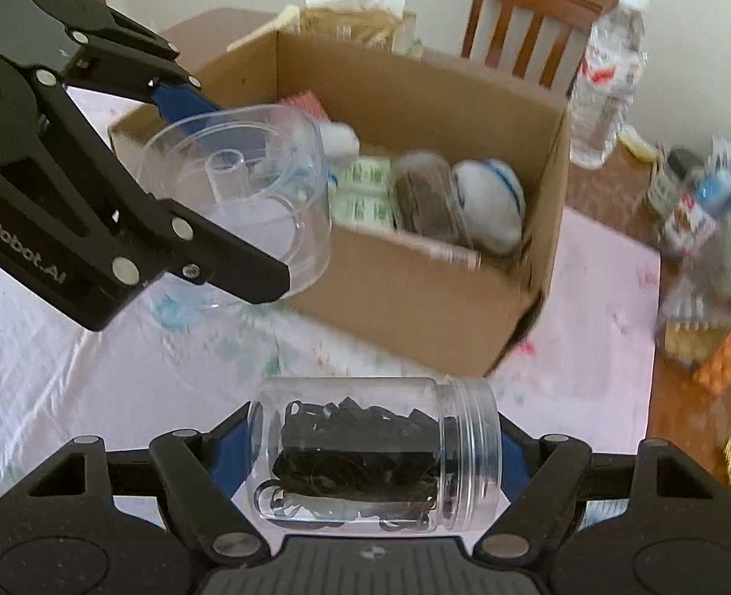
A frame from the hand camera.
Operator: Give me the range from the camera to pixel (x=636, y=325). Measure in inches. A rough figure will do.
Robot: 13 inches
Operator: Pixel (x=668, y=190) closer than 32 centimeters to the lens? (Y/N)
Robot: N
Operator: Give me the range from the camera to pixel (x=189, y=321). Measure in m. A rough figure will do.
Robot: 0.30 meters
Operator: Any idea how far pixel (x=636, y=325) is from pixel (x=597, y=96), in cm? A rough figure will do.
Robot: 25 centimeters
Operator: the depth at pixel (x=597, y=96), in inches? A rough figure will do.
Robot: 16 inches
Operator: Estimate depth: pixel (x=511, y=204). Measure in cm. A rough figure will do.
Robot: 35 centimeters
